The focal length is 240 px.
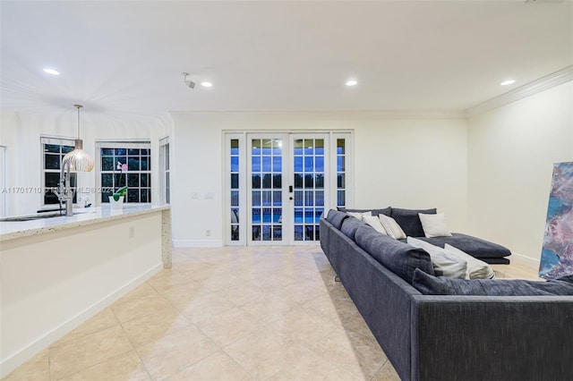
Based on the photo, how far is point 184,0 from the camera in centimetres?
184

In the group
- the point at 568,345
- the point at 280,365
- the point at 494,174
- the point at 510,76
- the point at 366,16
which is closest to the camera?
the point at 568,345

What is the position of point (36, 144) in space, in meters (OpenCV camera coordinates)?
(-5.07, -0.93, 4.95)

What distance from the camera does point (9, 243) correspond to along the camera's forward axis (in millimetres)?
1646

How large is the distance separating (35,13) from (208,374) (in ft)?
9.95

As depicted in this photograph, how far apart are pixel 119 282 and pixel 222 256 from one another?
1.67 metres

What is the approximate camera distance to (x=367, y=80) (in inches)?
130

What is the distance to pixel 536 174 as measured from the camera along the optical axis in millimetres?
3428

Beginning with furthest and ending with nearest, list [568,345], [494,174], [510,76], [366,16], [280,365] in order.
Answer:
[494,174] → [510,76] → [366,16] → [280,365] → [568,345]

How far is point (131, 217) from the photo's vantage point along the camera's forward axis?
2.87 metres

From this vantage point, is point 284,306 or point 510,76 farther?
point 510,76

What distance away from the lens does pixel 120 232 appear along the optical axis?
8.85 ft

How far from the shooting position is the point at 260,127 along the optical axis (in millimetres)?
4742

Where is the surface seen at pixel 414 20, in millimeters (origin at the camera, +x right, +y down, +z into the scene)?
(1078, -1440, 2066)

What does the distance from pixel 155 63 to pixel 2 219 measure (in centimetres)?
218

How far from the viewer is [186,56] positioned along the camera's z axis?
265 centimetres

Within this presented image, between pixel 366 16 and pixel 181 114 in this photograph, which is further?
pixel 181 114

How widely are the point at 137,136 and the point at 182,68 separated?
133 inches

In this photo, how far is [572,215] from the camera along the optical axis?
2.86 m

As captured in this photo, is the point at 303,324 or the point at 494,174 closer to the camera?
the point at 303,324

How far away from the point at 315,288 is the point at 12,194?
5.92 metres

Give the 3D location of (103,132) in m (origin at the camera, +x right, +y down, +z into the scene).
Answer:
(-4.10, -1.29, 5.47)

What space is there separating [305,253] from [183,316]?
96.0 inches
